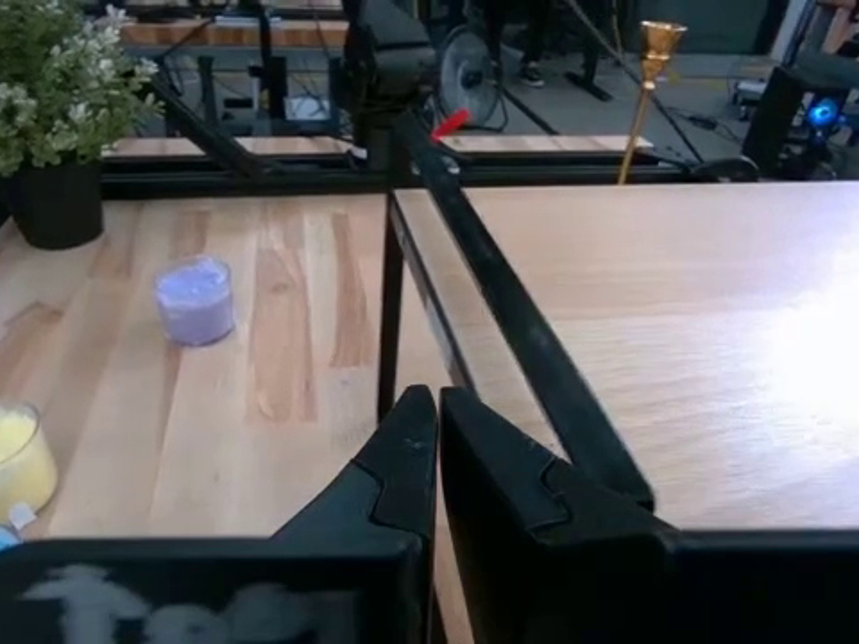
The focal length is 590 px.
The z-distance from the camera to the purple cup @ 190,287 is 0.391 metres.
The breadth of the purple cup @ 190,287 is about 0.048 metres.
